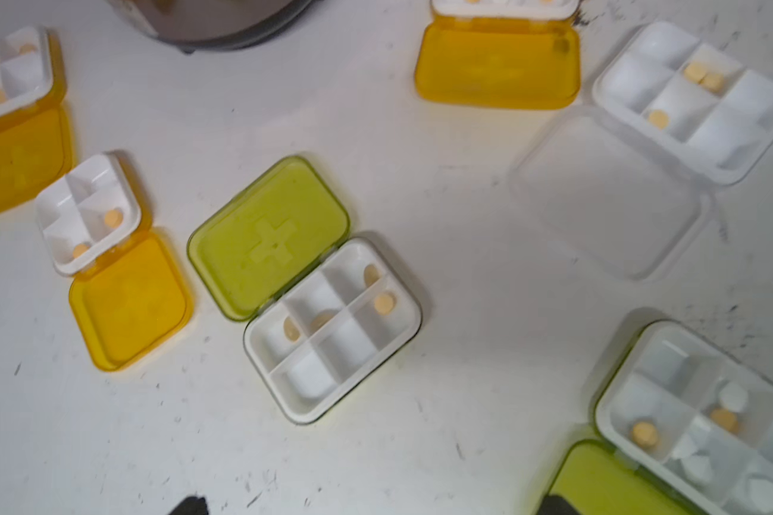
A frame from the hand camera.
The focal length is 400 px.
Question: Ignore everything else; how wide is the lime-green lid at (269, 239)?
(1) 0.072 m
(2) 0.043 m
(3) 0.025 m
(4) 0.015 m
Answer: (1)

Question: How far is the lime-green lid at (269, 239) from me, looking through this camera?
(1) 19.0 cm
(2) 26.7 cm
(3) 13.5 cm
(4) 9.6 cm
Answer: (2)

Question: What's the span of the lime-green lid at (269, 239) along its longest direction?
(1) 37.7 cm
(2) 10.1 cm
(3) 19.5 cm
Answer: (2)

